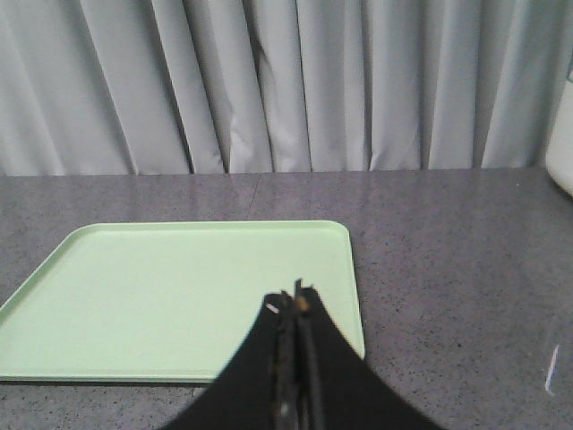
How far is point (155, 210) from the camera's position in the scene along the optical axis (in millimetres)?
671

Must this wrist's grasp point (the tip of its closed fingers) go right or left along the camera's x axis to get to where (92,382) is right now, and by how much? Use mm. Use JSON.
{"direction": "left", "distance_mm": 170}

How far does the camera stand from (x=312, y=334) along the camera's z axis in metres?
0.089

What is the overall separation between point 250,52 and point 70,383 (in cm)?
52.5

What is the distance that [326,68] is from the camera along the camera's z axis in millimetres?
687

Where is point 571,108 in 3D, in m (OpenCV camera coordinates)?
(0.385, -0.128, 0.595)

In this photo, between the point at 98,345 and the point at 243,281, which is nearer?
the point at 98,345

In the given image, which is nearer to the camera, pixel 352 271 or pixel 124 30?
pixel 352 271

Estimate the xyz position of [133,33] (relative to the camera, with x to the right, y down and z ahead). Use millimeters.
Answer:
(-233, -266, 691)

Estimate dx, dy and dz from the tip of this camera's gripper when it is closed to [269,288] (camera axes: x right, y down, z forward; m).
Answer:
(-0.019, 0.060, 0.370)

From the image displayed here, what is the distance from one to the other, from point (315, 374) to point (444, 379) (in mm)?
347

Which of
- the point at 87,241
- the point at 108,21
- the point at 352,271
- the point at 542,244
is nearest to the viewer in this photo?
the point at 352,271

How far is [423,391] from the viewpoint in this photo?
365 millimetres

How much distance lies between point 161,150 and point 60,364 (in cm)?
45.0

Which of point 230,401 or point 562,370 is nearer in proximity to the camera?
point 230,401

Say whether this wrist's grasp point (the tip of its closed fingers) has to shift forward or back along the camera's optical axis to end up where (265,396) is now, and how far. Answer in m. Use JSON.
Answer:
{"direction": "back", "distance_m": 0.048}

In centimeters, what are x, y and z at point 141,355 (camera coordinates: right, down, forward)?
(-13.0, 13.9, 40.9)

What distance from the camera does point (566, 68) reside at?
66.5 cm

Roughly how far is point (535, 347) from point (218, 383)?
1.369 feet

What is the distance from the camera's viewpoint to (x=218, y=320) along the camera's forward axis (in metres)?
0.445

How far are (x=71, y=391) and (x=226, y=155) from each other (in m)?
0.490

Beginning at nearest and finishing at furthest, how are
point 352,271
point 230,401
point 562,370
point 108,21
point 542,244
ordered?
point 230,401, point 562,370, point 352,271, point 542,244, point 108,21

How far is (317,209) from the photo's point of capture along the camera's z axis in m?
0.654

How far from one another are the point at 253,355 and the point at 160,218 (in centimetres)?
59.3

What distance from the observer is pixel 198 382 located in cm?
37.9

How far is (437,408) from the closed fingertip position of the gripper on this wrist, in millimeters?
293

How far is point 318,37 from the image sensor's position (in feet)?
2.169
